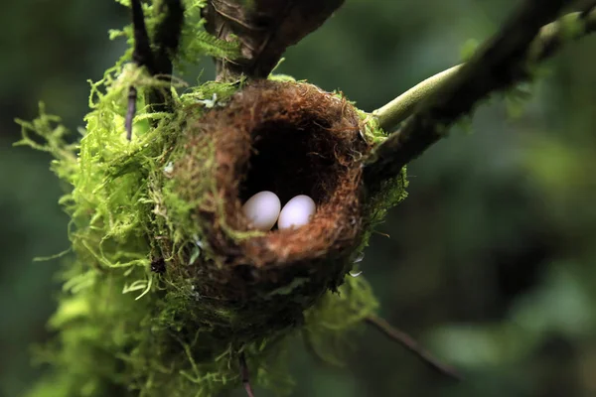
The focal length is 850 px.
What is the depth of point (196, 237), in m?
0.201
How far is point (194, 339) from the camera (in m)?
0.244
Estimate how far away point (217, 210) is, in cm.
19.6
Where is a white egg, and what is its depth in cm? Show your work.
Location: (262, 209)
Endpoints: (255, 228), (269, 192)
Apparent size = √((269 − 255)² + (228 − 192)²) = 39 px
Real size ≈ 1.0 cm
Distance = focal length × real size ÷ apparent size = 850 × 1.0 ÷ 39 = 21.8 cm
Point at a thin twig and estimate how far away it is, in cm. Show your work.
Location: (411, 346)
Endpoints: (368, 316), (461, 379)
Apparent size = √((461 − 368)² + (379 − 316)²) = 112 px
Real size ≈ 3.8 cm
Distance = focal length × real size ÷ apparent size = 850 × 3.8 ÷ 112 = 28.8 cm
